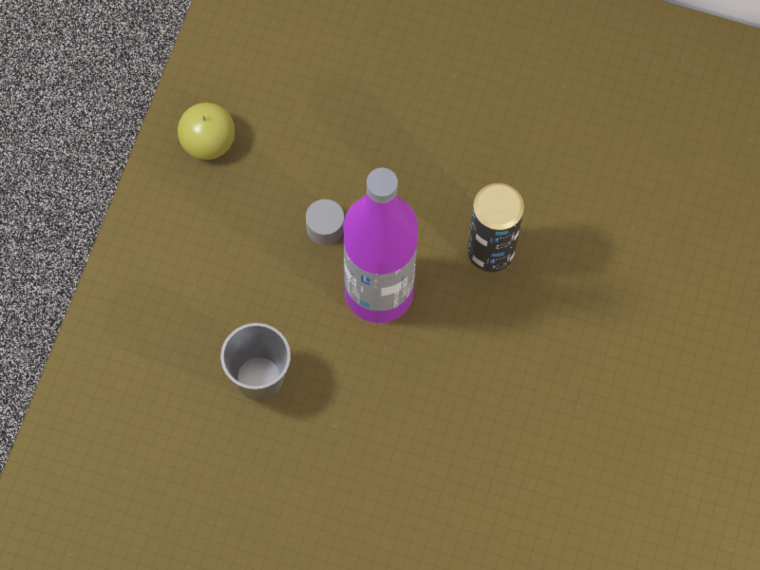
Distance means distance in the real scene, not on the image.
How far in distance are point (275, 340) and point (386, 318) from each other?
5.27 inches

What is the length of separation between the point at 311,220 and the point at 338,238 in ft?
0.141

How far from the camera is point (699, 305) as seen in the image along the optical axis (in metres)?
2.195

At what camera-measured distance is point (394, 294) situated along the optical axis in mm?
2109

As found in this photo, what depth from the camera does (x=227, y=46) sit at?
2.302 meters

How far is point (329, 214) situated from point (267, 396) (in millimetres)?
217

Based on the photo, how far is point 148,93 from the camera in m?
3.202

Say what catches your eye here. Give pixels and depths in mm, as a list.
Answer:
- cylinder [325, 221]: 2191 mm
- can [495, 227]: 2083 mm

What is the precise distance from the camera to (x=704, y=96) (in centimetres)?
228.5

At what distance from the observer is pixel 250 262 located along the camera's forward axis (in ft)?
7.241

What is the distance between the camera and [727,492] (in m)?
2.120

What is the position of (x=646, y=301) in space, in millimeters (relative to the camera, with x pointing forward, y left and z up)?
(2196, -295, -18)

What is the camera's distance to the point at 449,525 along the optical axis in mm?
2104

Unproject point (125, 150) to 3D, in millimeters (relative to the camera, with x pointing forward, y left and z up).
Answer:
(3167, 406, 215)

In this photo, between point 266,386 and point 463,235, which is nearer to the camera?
point 266,386

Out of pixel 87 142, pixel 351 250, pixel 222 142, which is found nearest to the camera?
pixel 351 250

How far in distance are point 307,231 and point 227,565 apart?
1.266ft

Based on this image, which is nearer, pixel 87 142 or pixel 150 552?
pixel 150 552
